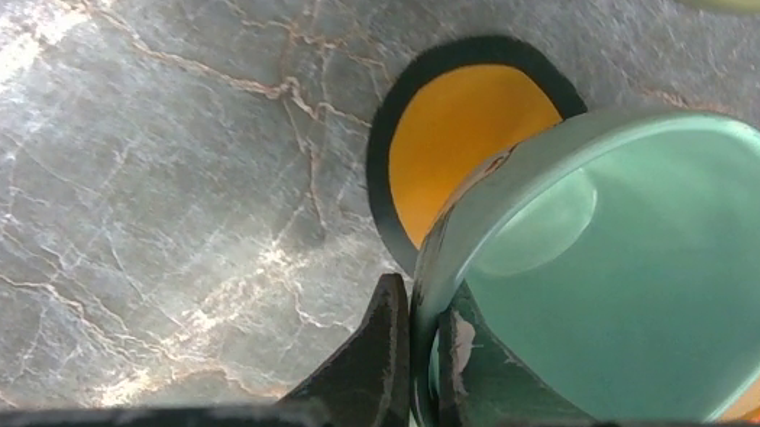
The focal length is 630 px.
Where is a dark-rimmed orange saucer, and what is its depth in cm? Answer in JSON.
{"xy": [462, 132], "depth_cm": 20.2}
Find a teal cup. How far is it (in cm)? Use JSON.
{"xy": [652, 254], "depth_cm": 16.7}
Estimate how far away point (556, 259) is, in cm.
18.2
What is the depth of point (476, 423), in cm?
6.8
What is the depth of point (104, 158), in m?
0.172
